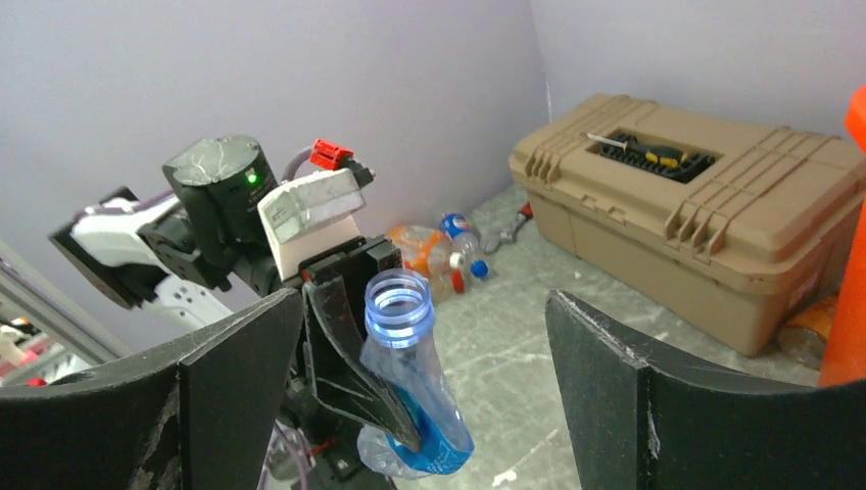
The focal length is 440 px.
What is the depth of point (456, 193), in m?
1.01
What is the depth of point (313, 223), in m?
0.23
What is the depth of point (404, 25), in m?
0.80
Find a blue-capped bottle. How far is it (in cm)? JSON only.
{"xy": [467, 254], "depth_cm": 84.4}
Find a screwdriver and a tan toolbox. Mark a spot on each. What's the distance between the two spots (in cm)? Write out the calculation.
Screwdriver: pixel (660, 153), depth ≈ 59.9 cm
Tan toolbox: pixel (720, 230), depth ≈ 47.4 cm
Difference across the image ≈ 10.8 cm
Depth difference = 59.9 − 47.4 = 12.5 cm
Straight-line distance = √(difference across the image² + depth difference²) = √(10.8² + 12.5²) = 16.5 cm
